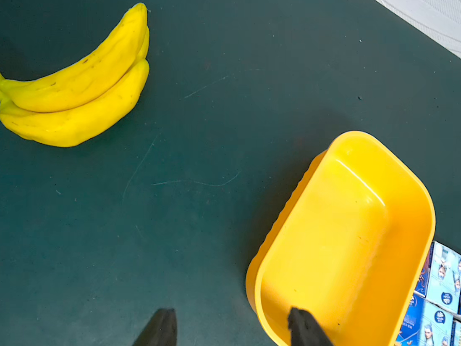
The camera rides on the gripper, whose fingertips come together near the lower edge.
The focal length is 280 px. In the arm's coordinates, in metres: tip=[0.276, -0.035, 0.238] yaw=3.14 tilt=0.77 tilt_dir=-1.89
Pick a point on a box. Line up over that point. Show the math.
Box: at (346, 246)
Spot straight below the gripper: (173, 273)
Offset right in the picture: about 0.216 m
Offset up in the picture: about 0.025 m
Picture right, in the arm's axes = (cos(yaw), sin(yaw)) = (cos(3.14), sin(3.14)) = (-1.000, 0.002)
Picture up, in the arm's axes = (-sin(yaw), cos(yaw)) = (-0.002, -1.000)
Move = offset right * picture right + offset up * picture up = 0.216 * (-1.000, 0.002) + 0.025 * (-0.002, -1.000) = (-0.216, -0.025) m
Target = tip + move = (0.276, -0.035) + (-0.216, -0.025) = (0.060, -0.060) m
Distance to move = sqrt((-0.216)^2 + (-0.025)^2) = 0.217 m
Lined up already (within 0.02 m)? 0.217 >= 0.02, so no
